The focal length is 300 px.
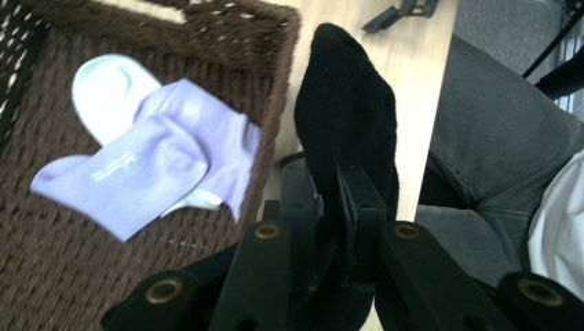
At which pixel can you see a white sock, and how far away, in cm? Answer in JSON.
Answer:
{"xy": [103, 88], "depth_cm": 28.6}

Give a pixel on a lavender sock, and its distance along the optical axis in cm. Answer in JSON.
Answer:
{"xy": [138, 171], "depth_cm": 27.9}

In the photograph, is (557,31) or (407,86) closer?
(407,86)

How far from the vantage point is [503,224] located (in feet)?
1.466

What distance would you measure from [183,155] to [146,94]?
0.074 m

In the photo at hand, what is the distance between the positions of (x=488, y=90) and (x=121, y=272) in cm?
52.0

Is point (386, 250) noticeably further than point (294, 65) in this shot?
No

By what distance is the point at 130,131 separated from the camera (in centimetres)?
27.6

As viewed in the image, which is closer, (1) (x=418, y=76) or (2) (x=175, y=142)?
(2) (x=175, y=142)

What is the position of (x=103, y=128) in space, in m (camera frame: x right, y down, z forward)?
(-0.181, -0.035, 0.285)

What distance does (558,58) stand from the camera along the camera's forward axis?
1.115 meters

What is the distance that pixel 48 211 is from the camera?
0.918 feet

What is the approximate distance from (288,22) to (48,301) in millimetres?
321

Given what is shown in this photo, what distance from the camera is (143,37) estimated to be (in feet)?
0.927

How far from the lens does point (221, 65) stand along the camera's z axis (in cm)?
30.8

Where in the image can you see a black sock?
(345, 117)

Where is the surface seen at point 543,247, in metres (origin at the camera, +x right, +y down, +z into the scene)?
(0.337, 0.110, 0.398)

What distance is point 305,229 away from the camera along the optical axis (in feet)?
0.265

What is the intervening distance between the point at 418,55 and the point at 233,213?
277 mm

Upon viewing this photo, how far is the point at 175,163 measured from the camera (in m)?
0.282
